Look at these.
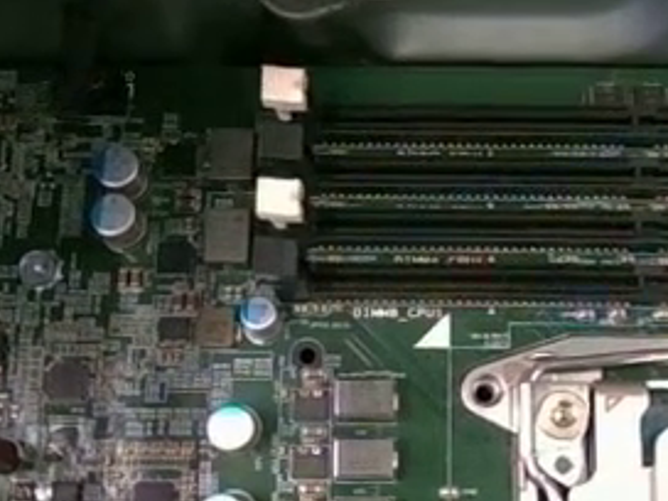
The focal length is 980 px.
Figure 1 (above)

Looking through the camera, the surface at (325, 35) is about 18cm away.
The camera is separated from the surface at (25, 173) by 19cm.
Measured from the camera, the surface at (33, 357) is 18cm away.
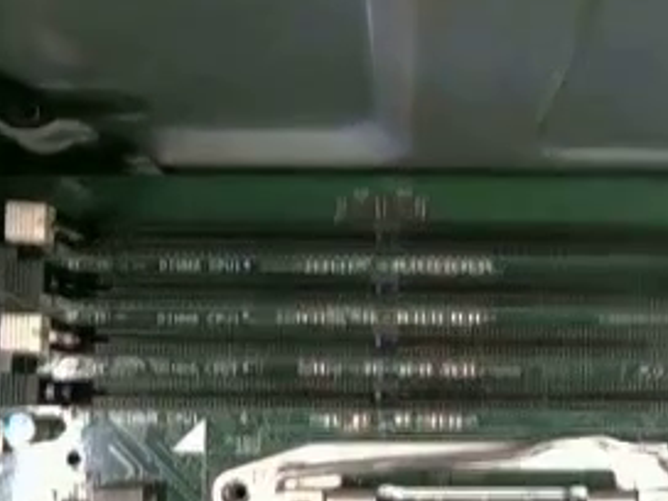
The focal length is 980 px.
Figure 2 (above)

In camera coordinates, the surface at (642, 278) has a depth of 19cm.
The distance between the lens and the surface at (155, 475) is 19cm.
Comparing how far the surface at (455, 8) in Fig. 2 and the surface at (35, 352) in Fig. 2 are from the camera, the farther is the surface at (35, 352) in Fig. 2.
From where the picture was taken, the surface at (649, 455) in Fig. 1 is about 16cm away.
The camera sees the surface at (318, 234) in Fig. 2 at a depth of 19cm.
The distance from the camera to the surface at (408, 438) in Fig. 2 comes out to 19cm.
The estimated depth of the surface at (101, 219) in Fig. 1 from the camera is 18cm.
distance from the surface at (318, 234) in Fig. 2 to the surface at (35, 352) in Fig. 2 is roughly 6cm
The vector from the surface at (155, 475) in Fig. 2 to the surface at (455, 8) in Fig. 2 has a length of 11cm.
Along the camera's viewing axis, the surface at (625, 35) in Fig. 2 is 13cm out.
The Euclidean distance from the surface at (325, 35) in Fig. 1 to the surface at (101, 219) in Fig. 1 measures 5cm.
